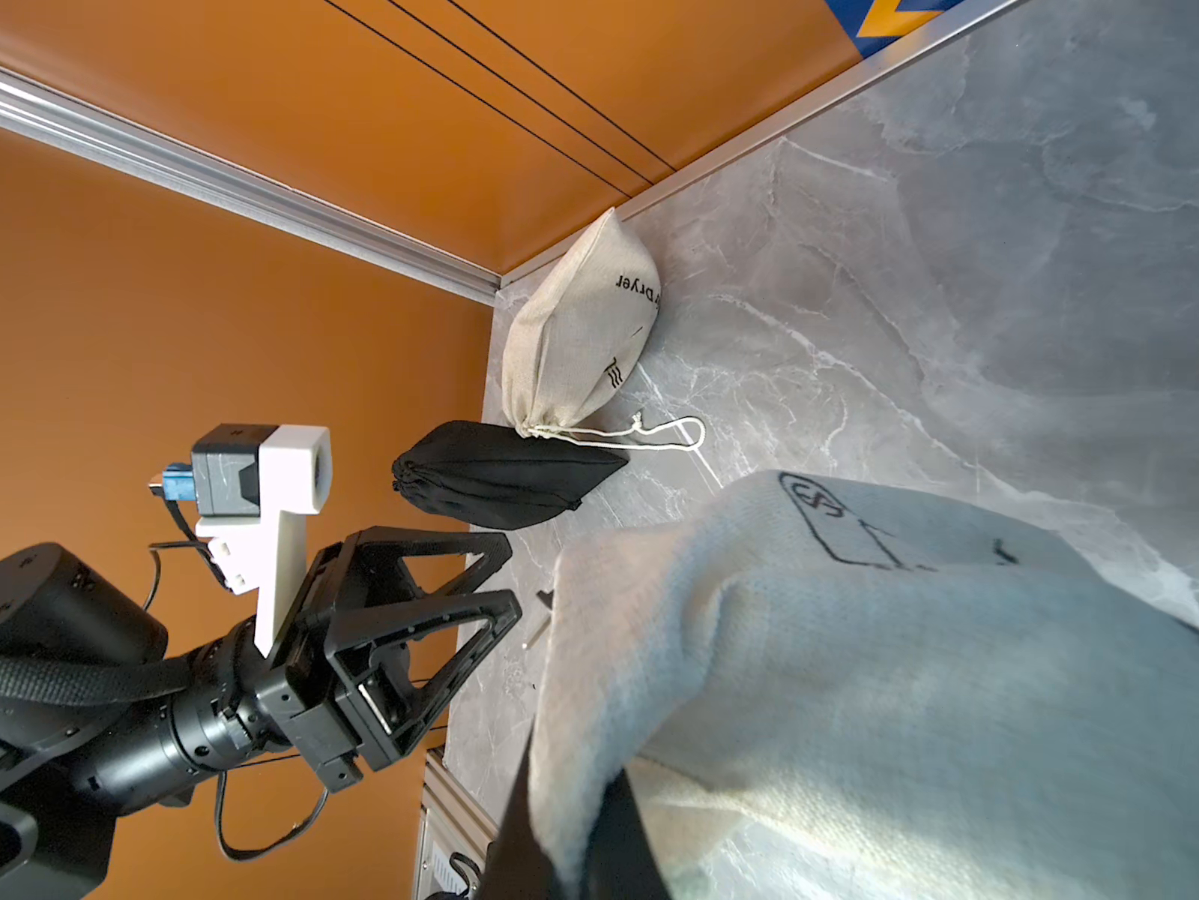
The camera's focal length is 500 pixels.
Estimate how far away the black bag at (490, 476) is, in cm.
51.6
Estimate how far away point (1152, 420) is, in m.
0.25
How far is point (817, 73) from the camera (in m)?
0.44
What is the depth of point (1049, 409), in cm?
28.4
